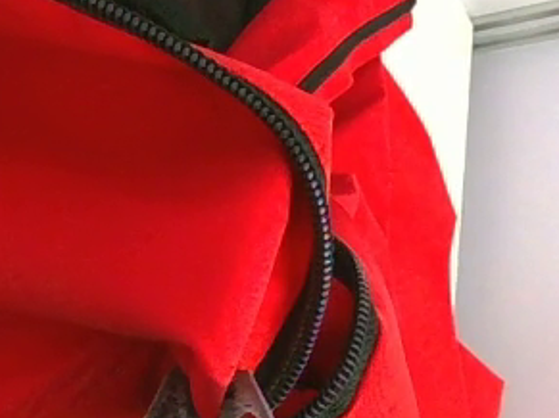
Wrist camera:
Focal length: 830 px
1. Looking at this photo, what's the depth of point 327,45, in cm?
50.3 centimeters
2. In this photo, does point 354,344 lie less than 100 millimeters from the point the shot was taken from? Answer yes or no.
no
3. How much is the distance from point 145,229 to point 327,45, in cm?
37.3 centimeters
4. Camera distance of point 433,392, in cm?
66.9 centimeters
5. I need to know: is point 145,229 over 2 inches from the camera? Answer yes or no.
yes
